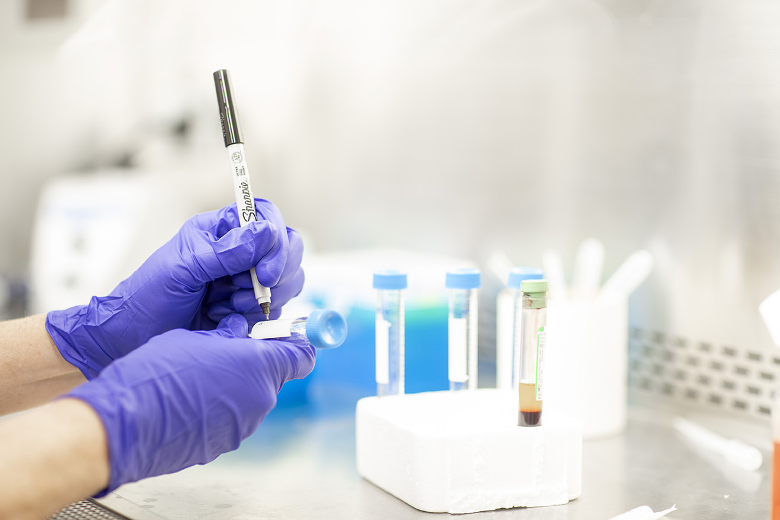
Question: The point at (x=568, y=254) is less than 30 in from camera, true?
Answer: no

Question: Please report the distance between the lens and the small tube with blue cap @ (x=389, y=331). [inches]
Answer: about 28.5 in

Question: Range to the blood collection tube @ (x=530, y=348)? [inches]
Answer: about 25.9 in

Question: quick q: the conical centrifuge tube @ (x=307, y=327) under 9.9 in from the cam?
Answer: no

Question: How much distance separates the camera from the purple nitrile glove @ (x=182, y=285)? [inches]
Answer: about 26.4 in

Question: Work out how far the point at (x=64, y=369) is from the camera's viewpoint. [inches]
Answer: about 28.5 in

